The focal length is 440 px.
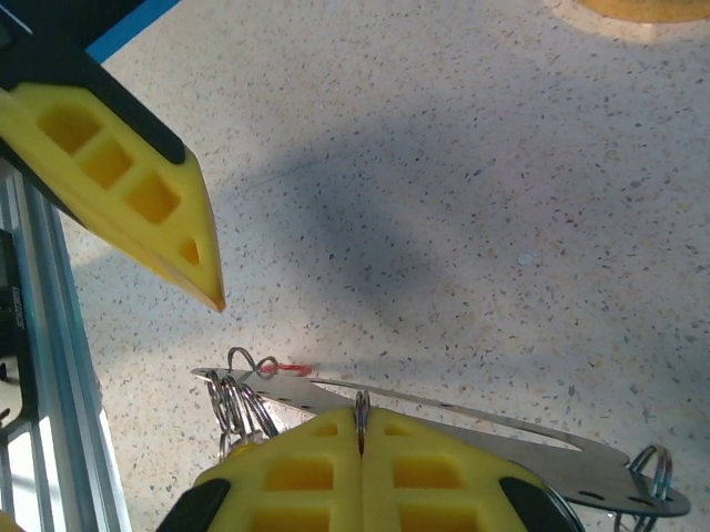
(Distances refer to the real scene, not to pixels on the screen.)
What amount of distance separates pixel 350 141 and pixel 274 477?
0.899 feet

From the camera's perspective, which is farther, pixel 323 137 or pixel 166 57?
pixel 166 57

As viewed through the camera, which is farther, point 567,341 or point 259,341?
point 259,341

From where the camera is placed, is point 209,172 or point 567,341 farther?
point 209,172

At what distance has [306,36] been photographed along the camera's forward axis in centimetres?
37.3

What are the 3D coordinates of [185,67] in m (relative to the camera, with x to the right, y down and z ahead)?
(-0.165, -0.197, 0.416)

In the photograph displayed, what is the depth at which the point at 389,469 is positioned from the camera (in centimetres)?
6.6

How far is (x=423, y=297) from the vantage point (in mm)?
251

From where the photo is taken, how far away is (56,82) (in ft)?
0.330

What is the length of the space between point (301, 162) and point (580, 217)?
0.191 meters

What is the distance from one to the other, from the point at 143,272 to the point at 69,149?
251 mm

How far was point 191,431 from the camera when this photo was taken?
26.9 cm

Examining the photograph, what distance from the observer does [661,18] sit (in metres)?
0.261

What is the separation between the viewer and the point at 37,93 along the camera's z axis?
0.098m

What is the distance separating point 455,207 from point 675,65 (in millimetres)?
150

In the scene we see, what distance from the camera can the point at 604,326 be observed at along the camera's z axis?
0.702ft

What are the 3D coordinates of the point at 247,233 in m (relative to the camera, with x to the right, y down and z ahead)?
(-0.078, -0.027, 0.313)

